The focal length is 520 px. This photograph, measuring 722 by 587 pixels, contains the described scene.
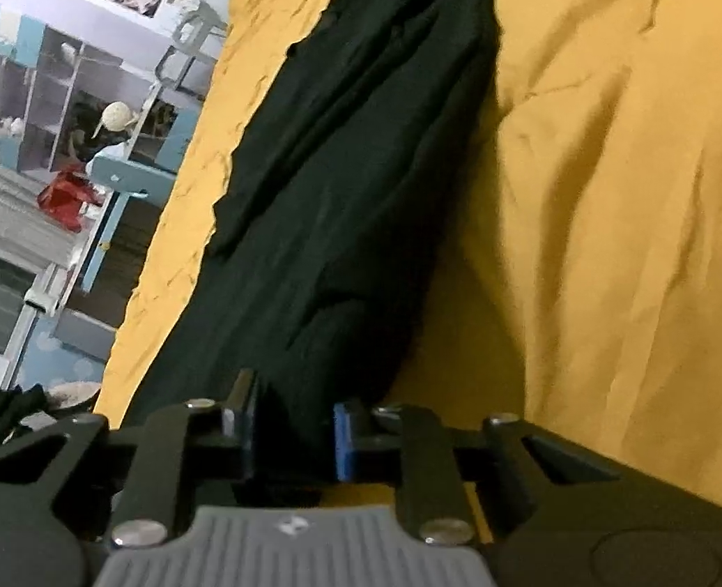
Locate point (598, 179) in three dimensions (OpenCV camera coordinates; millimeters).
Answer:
(73, -33, 145)

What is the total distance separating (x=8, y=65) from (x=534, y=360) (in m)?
3.016

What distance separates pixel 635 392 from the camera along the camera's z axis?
0.406 ft

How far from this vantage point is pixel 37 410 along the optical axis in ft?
6.977

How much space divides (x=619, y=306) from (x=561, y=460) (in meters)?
0.068

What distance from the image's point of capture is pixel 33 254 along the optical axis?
279.0cm

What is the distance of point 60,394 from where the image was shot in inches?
88.44

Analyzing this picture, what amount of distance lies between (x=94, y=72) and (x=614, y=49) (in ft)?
9.468

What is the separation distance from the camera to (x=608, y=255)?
0.137 metres

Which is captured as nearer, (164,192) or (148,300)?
(148,300)

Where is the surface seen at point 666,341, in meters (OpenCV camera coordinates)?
(0.078, 0.013, 0.117)

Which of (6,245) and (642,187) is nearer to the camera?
(642,187)

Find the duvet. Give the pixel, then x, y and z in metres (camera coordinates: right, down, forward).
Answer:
(650,139), at (0.084, -0.042, 0.130)

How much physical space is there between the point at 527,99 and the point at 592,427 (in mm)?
132

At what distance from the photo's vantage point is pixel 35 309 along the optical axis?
266.1 centimetres

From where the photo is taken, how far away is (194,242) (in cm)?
88.0

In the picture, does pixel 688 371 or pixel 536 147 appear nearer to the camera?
pixel 688 371

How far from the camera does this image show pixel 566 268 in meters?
0.151
